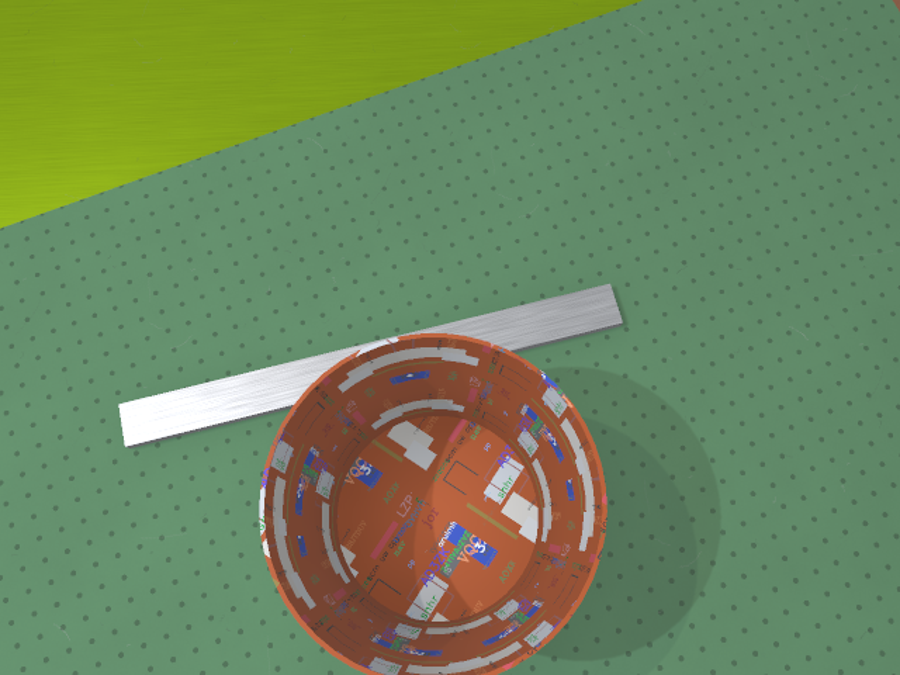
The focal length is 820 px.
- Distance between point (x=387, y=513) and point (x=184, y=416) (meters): 0.097
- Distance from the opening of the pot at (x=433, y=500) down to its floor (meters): 0.090
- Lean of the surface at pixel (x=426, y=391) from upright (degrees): 7
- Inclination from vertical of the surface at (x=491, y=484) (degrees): 90
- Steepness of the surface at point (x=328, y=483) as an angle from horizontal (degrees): 83
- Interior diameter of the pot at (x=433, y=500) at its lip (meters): 0.106
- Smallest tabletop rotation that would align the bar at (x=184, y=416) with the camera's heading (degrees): 76
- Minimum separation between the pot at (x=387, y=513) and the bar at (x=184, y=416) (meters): 0.016
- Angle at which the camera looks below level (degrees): 75
